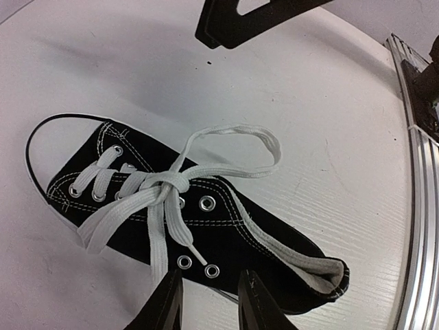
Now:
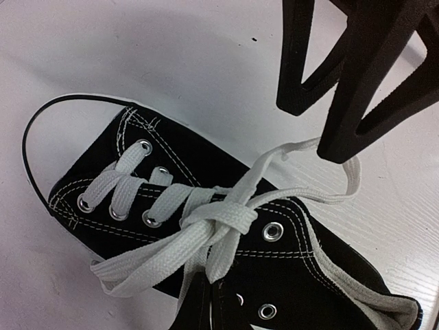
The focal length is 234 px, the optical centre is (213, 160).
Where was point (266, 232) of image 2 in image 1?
[202, 204]
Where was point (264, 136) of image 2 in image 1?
[213, 141]
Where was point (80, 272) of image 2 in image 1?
[69, 253]
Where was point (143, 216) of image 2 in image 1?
[115, 196]
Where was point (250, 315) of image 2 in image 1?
[198, 273]
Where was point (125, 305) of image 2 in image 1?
[105, 278]
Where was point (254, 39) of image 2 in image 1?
[209, 62]
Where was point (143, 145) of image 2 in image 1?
[116, 149]
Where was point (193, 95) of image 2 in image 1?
[157, 112]
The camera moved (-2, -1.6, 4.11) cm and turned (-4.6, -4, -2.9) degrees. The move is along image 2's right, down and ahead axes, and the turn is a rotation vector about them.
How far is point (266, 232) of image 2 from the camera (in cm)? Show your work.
Match in image 1: (202, 204)
Lens distortion: small
With the camera's turn undone = (202, 204) rotated by (4.6, 4, 2.9) degrees = (217, 185)
Parallax in x = 217 − 266 = -49 px
Pixels from centre = 217 − 213 = 4 px
Depth = (focal length × move right − pixels from centre × move ahead) ÷ parallax = (234 × (-2) − 4 × 4.11) ÷ (-49) = (-468 − 16.44) ÷ (-49) = -484.44 ÷ (-49) = 9.9 cm
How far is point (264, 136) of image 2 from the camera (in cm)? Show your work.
Match in image 1: (213, 141)
Lens distortion: small
With the camera's turn undone = (213, 141) rotated by (4.6, 4, 2.9) degrees = (231, 122)
Parallax in x = 231 − 264 = -33 px
Pixels from centre = 231 − 213 = 18 px
Depth = (focal length × move right − pixels from centre × move ahead) ÷ parallax = (234 × (-2) − 18 × 4.11) ÷ (-33) = (-468 − 73.98) ÷ (-33) = -541.98 ÷ (-33) = 16.4 cm
